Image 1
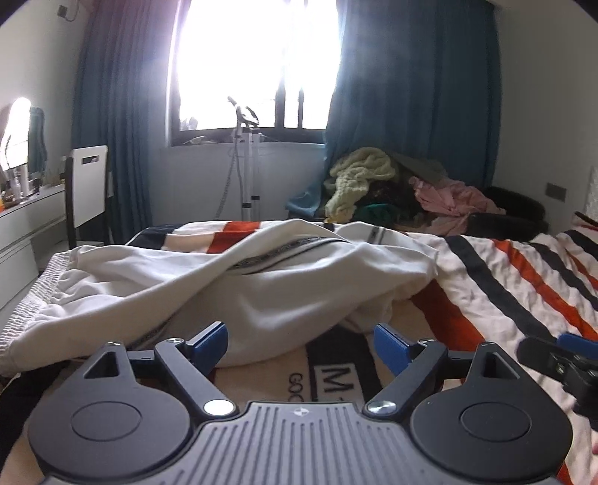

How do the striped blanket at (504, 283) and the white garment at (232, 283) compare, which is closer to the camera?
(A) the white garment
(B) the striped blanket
(A)
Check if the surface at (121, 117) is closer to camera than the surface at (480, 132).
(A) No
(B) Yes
(B)
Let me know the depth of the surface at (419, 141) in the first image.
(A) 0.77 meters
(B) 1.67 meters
(B)
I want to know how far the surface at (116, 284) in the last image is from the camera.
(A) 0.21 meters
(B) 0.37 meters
(B)
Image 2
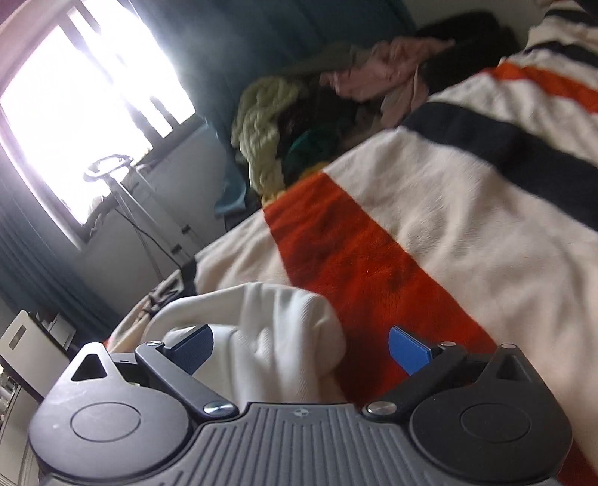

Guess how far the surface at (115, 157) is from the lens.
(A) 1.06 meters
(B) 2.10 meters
(A)
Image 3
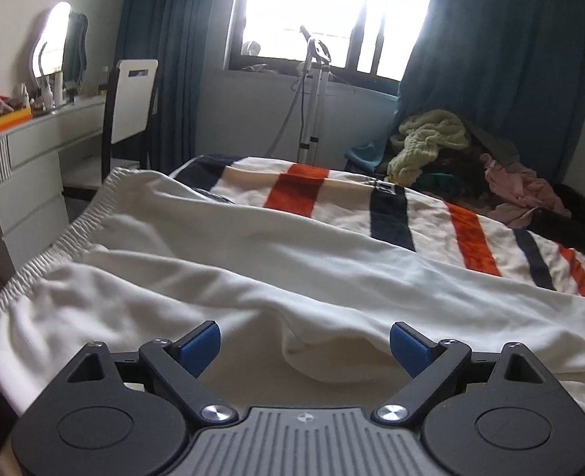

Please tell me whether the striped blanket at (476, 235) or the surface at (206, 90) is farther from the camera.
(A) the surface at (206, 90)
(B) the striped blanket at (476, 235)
(A)
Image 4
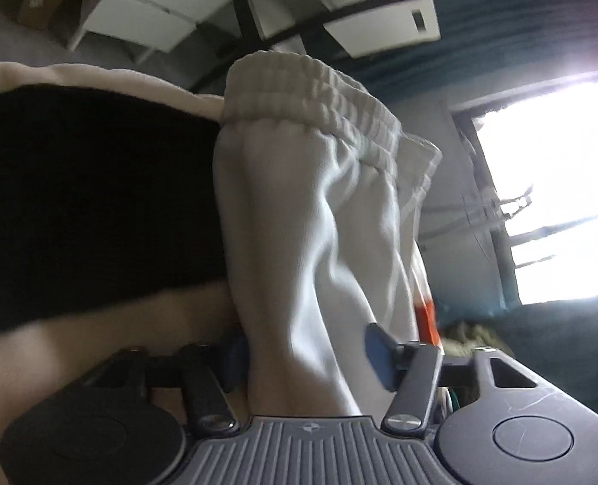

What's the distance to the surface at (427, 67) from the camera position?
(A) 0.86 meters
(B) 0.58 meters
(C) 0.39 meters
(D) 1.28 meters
(D)
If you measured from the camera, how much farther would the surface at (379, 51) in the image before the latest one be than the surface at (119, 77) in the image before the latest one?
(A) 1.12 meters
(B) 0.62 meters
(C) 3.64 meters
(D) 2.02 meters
(B)
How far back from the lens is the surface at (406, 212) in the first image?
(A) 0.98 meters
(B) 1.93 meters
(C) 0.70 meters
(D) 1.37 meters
(D)
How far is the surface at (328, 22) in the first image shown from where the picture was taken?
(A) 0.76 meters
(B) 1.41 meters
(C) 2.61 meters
(B)
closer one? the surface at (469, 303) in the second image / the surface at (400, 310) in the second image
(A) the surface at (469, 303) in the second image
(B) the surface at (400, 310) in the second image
(A)
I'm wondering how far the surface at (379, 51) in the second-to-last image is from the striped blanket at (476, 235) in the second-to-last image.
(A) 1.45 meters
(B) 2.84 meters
(A)
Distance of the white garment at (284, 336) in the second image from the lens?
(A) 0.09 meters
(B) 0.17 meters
(B)
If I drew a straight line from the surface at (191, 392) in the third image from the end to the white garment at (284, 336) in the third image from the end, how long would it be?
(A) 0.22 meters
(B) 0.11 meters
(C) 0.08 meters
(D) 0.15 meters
(B)
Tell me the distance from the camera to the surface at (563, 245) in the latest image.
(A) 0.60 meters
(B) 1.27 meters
(B)
